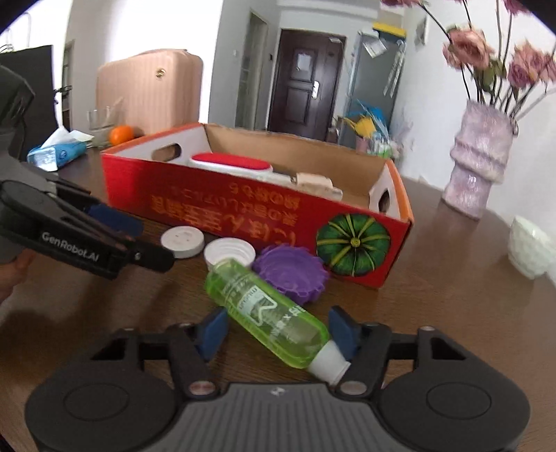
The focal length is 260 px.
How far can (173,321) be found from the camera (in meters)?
0.163

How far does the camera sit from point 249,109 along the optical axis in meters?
3.646

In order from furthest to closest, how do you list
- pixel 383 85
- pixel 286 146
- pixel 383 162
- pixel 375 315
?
pixel 383 85
pixel 286 146
pixel 383 162
pixel 375 315

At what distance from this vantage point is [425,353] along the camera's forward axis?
67 millimetres

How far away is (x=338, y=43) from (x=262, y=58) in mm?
1415

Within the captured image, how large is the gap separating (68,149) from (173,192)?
1.419 feet

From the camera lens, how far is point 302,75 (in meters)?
3.852

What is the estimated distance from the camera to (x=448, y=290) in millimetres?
228

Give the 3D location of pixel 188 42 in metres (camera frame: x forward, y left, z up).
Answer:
(2.026, 1.003, 2.301)

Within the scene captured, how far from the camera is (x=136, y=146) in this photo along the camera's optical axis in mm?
281

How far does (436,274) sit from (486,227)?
1.023ft

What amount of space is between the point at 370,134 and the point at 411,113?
0.579 m

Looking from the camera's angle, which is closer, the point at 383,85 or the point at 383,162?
the point at 383,162

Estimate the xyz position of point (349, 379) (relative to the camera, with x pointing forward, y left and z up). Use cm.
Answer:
(6.1, -1.9, -3.4)

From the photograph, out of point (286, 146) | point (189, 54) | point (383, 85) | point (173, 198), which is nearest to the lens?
point (173, 198)

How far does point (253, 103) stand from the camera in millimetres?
3603

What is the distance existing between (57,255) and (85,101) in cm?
408.3

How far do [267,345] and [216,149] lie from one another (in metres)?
0.391

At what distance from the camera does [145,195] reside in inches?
9.46

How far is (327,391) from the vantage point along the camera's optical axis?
0.055m

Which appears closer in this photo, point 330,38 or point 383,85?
point 383,85

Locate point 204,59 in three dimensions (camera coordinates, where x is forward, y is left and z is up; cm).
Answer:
(214.6, 80.1, 206.2)

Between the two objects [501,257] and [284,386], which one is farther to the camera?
[501,257]
